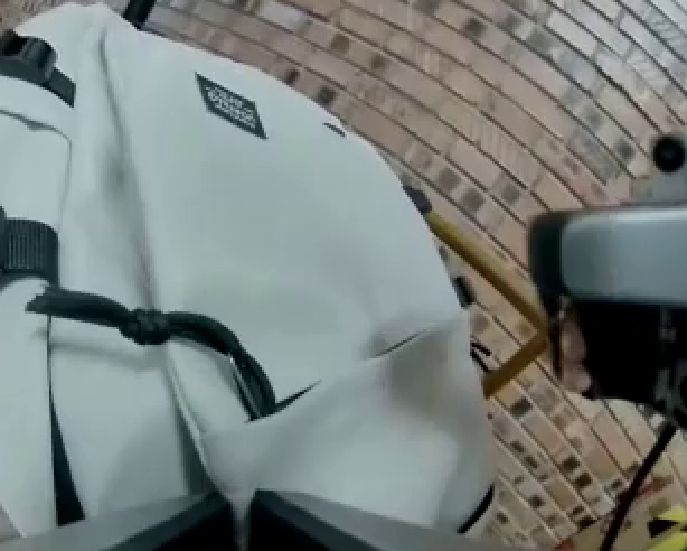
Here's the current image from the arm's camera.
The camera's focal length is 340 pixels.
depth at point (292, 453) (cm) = 10.7
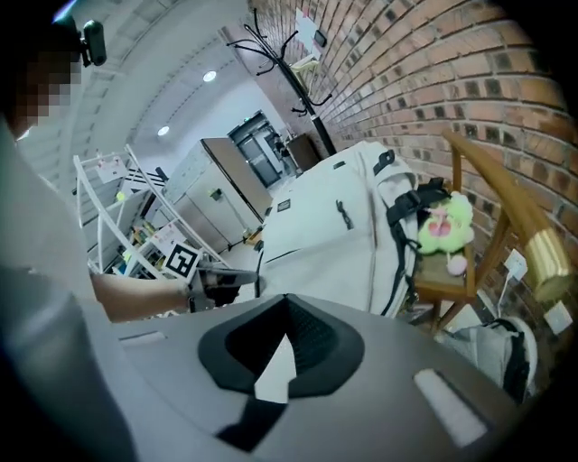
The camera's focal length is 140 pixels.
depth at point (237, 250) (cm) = 239.6
